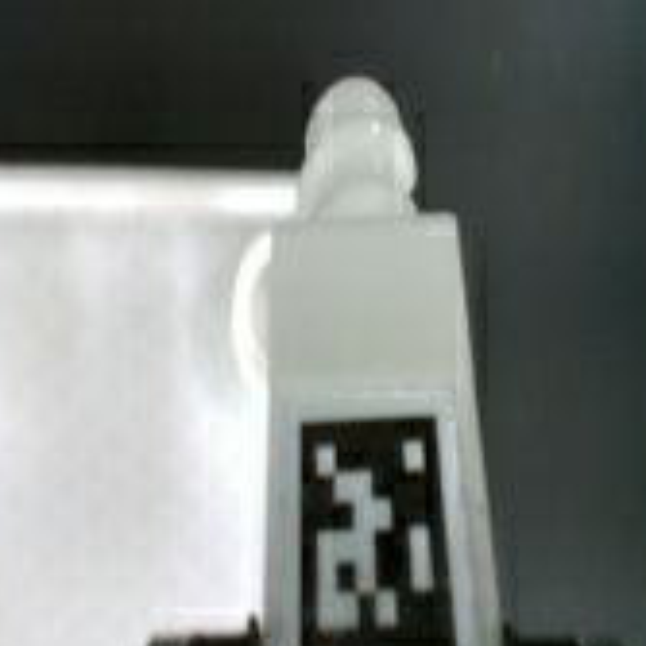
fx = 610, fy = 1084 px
the spot at column 299, row 121 range from camera (inches)	8.5
sensor-to-spot at column 148, row 392 distance (inches)	8.5
distance from the spot at column 589, row 71 to the spot at column 644, row 369 (inches)	2.8
